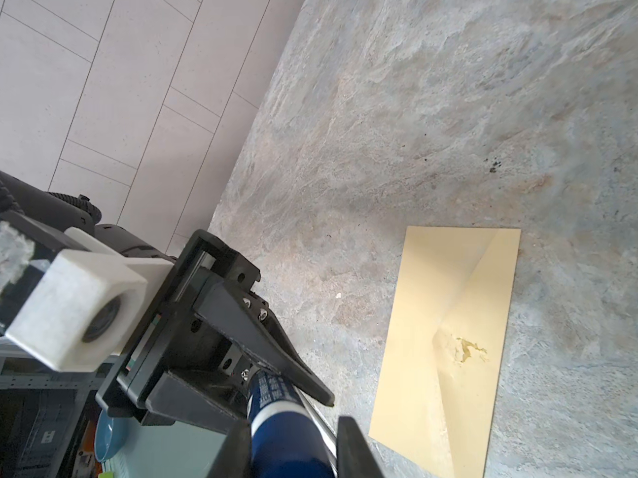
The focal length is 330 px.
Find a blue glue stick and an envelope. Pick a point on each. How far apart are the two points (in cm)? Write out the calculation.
Blue glue stick: at (291, 471), depth: about 7.0 cm
Envelope: at (433, 412), depth: about 31.5 cm
Difference across the image: about 17.2 cm
Depth difference = 31.5 - 7.0 = 24.5 cm
Total distance = sqrt(difference across the image^2 + depth difference^2) = sqrt(17.2^2 + 24.5^2) = 29.9 cm
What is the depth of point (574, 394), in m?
0.249
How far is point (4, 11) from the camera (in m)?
0.530
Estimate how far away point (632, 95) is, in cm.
26.7
